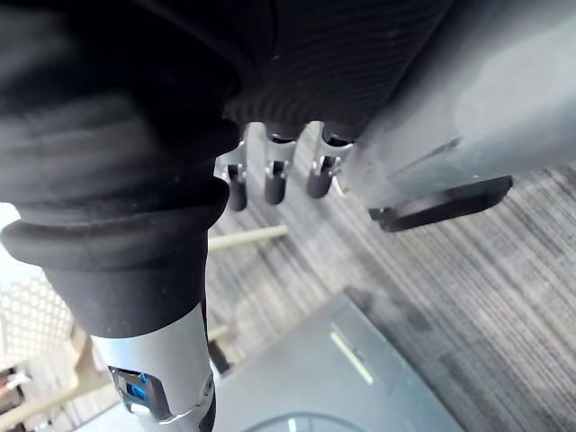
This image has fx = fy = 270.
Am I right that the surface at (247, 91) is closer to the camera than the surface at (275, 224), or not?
Yes

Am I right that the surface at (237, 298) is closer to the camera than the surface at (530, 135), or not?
No

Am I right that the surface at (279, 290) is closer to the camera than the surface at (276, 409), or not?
No

